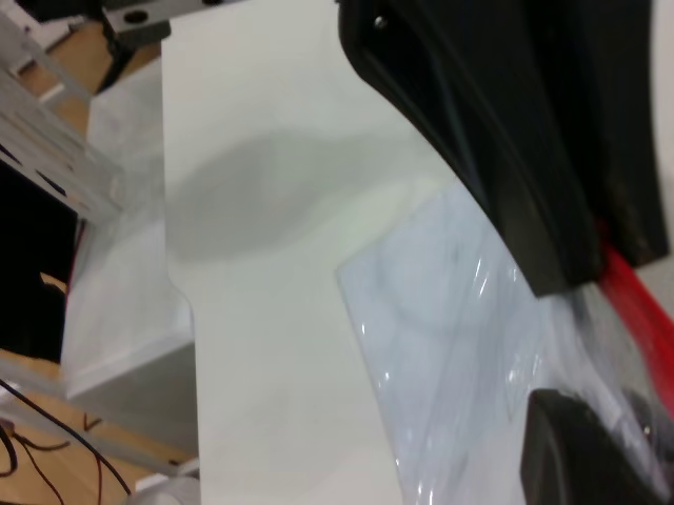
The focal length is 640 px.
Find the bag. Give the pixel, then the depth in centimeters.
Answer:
(442,296), 37.2 cm
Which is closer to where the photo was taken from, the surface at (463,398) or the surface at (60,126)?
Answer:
The surface at (463,398)
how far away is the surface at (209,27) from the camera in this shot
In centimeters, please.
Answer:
66.5 cm
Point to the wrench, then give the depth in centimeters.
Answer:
Not in frame
